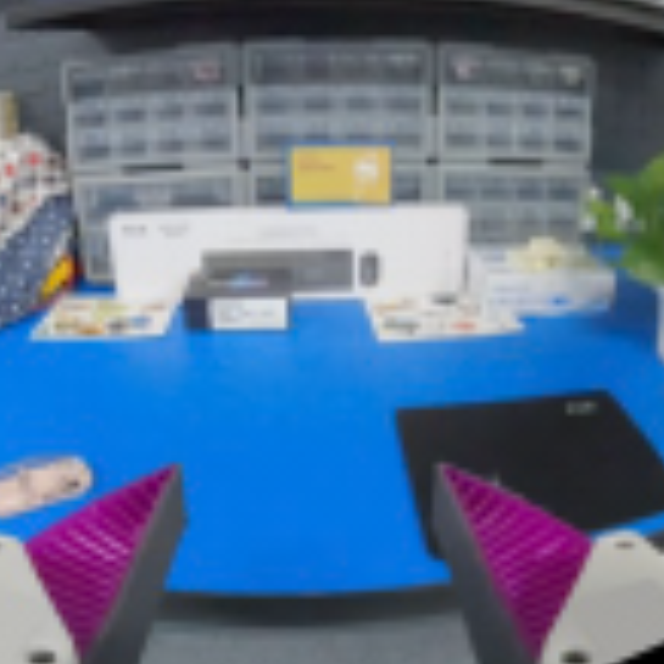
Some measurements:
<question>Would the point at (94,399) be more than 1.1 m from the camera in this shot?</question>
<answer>No.</answer>
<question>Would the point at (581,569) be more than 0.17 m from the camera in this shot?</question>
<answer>No.</answer>
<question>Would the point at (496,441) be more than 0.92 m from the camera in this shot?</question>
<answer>No.</answer>
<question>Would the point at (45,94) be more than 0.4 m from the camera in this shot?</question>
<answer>Yes.</answer>
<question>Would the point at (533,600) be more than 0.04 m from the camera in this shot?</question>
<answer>Yes.</answer>
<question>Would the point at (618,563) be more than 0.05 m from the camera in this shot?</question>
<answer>Yes.</answer>
